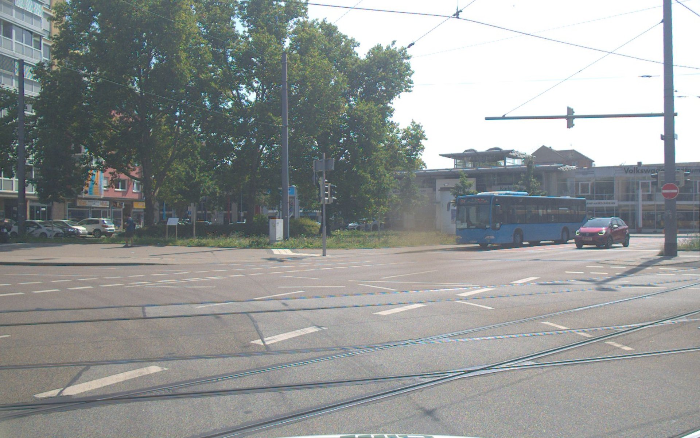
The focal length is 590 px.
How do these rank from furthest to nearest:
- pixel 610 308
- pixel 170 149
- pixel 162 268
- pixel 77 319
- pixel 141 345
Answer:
pixel 170 149 > pixel 162 268 > pixel 610 308 > pixel 77 319 > pixel 141 345

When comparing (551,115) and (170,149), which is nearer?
(551,115)

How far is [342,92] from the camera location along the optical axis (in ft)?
173

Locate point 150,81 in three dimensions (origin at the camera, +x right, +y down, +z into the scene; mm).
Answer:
(-13405, -8337, 38473)

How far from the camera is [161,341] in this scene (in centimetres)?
749

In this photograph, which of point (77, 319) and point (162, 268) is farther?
point (162, 268)

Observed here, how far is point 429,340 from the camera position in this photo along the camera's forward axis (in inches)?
297

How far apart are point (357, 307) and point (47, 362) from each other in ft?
17.0

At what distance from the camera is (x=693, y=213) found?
6813 centimetres

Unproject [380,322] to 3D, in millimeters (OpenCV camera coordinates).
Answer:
(368, 1496, 8642)

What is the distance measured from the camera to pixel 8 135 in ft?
124

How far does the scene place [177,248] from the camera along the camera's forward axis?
29.2m

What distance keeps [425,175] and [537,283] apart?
213ft

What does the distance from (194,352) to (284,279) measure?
7.89 metres

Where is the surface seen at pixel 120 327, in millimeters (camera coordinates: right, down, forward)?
(-3360, 1522, 8417)

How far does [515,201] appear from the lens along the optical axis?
33793mm

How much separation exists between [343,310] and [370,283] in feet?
12.4

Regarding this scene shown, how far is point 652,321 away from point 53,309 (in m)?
9.74

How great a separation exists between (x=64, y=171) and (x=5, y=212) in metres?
17.2

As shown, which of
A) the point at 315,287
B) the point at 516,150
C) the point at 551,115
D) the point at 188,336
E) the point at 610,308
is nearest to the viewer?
the point at 188,336

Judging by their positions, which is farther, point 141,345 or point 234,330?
point 234,330

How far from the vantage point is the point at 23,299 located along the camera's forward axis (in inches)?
446

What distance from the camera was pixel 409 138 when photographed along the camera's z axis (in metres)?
53.6
